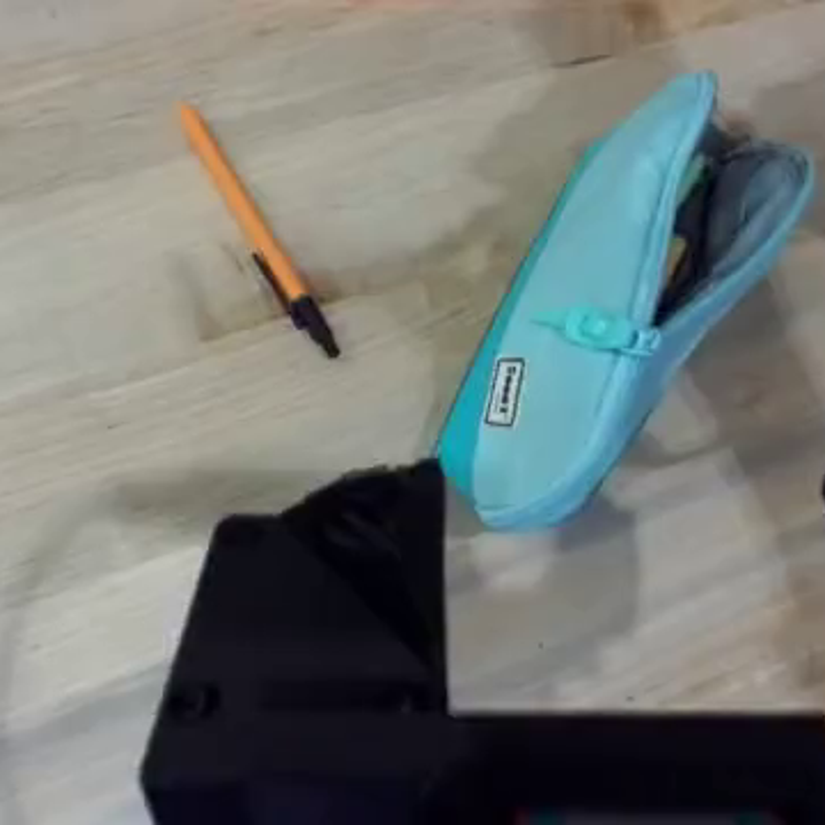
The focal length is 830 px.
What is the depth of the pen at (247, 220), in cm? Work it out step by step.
Physical size ≈ 14.3 cm
Opposite edges: (178, 111), (332, 356)
Size in the image = √((332 - 178)² + (356 - 111)²) = 289 px
Depth = focal length · physical size / size in the image = 830 · 14.3 / 289 = 41.1 cm
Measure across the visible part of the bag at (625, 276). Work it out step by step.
Physical size ≈ 23.2 cm
Opposite edges: (459, 487), (733, 140)
Size in the image = √((733 - 459)² + (487 - 140)²) = 442 px
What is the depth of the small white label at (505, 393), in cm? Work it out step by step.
Physical size ≈ 3.1 cm
Opposite edges: (499, 424), (512, 359)
Size in the image = √((512 - 499)² + (424 - 359)²) = 66 px
Depth = focal length · physical size / size in the image = 830 · 3.1 / 66 = 39.0 cm
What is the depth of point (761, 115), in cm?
48.6
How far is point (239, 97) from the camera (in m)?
0.424
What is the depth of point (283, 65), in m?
0.431
